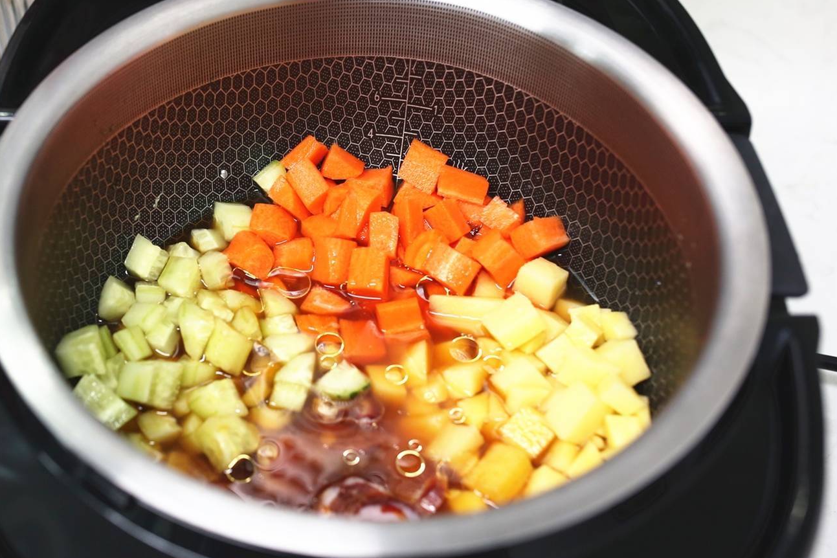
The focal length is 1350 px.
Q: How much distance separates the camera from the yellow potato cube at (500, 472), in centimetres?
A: Approximately 41.0 centimetres
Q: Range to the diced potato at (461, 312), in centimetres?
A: Approximately 46.1 centimetres
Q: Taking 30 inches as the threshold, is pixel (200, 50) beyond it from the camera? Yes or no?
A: No
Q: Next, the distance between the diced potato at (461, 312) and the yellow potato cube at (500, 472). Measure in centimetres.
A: Approximately 6.9 centimetres
